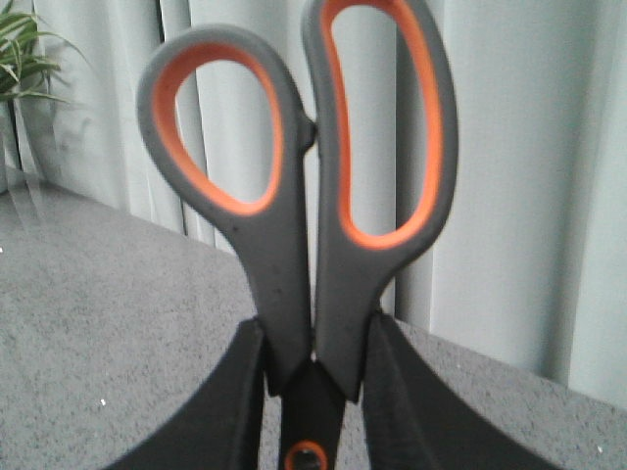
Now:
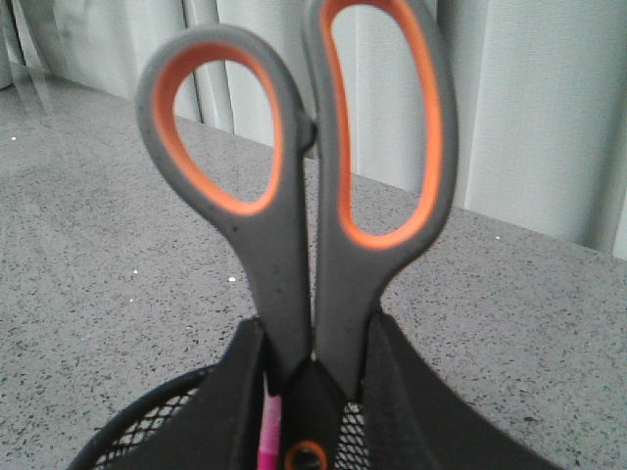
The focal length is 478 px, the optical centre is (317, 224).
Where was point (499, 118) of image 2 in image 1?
[453, 253]
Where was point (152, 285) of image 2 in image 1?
[117, 419]
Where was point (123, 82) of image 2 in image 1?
[113, 192]
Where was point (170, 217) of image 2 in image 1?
[144, 340]
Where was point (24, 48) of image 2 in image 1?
[22, 156]
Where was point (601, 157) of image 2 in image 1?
[547, 291]
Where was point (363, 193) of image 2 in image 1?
hidden
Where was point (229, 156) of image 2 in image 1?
[208, 271]
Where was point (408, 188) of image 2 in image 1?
hidden
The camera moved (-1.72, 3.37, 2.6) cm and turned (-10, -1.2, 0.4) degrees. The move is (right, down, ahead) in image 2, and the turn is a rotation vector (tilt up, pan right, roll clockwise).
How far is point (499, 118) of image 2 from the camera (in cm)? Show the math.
In image 1: (453, 253)
Lens distortion: small
With the camera's turn undone = (453, 253) rotated by (10, 1.2, -0.4) degrees = (465, 168)
Shift in y = 168 − 118 = 50 px
Pixels from centre = 168 − 224 = -56 px
Depth = (focal length × move down − pixels from centre × move ahead) ÷ shift = (478 × 3.37 − (-56) × 2.6) ÷ 50 = (1610.86 − (-145.6)) ÷ 50 = 1756.46 ÷ 50 = 35.1 cm
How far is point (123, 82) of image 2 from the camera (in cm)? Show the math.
In image 1: (113, 192)
Lens distortion: small
With the camera's turn undone = (113, 192) rotated by (10, 1.2, -0.4) degrees = (119, 108)
Shift in y = 108 − 82 = 26 px
Pixels from centre = 108 − 224 = -116 px
Depth = (focal length × move down − pixels from centre × move ahead) ÷ shift = (478 × 3.37 − (-116) × 2.6) ÷ 26 = (1610.86 − (-301.6)) ÷ 26 = 1912.46 ÷ 26 = 73.6 cm
